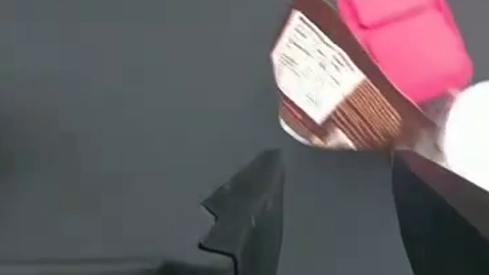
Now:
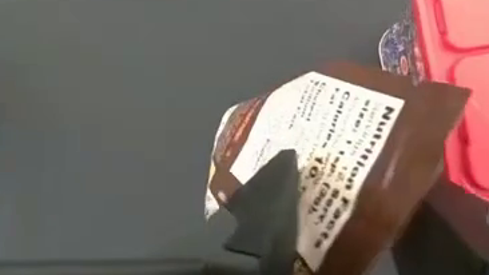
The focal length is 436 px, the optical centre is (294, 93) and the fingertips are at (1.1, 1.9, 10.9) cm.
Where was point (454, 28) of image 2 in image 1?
[363, 17]
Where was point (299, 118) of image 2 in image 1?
[306, 71]
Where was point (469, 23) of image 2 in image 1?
[369, 13]
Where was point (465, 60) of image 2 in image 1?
[372, 33]
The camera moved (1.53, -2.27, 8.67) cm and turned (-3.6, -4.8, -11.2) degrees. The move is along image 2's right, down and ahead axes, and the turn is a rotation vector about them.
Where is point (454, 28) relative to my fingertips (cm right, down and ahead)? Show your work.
Match in image 1: (363, 17)
Lens distortion: small
With the camera's turn undone = (363, 17) rotated by (3.6, 4.8, 11.2) degrees = (419, 6)
Parallax in x = 419 − 454 = -35 px
Pixels from centre = 419 − 294 = 125 px
Depth = (focal length × move right − pixels from centre × move ahead) ÷ parallax = (436 × 1.53 − 125 × 8.67) ÷ (-35) = (667.08 − 1083.75) ÷ (-35) = -416.67 ÷ (-35) = 11.9 cm
Right of the camera = (x − centre x) × depth ÷ focal length = (454 − 294) × 11.9 ÷ 436 = 4.4 cm
Down from the camera = (y − centre y) × depth ÷ focal length = (28 − 93) × 11.9 ÷ 436 = -1.8 cm
Offset = (right, down, depth) − fingertips = (4.4, -1.8, 11.9) − (1.1, 1.9, 10.9) = (3.3, -3.7, 1.0) cm
Between the fingers? no
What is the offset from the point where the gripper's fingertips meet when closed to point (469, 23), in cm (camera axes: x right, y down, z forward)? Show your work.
Match in image 1: (369, 13)
Lens distortion: small
With the camera's turn undone = (369, 13) rotated by (3.6, 4.8, 11.2) degrees = (426, 3)
Parallax in x = 426 − 469 = -43 px
Pixels from centre = 426 − 294 = 132 px
Depth = (focal length × move right − pixels from centre × move ahead) ÷ parallax = (436 × 1.53 − 132 × 8.67) ÷ (-43) = (667.08 − 1144.44) ÷ (-43) = -477.36 ÷ (-43) = 11.1 cm
Right of the camera = (x − centre x) × depth ÷ focal length = (469 − 294) × 11.1 ÷ 436 = 4.5 cm
Down from the camera = (y − centre y) × depth ÷ focal length = (23 − 93) × 11.1 ÷ 436 = -1.8 cm
Offset = (right, down, depth) − fingertips = (4.5, -1.8, 11.1) − (1.1, 1.9, 10.9) = (3.4, -3.7, 0.2) cm
Between the fingers? no
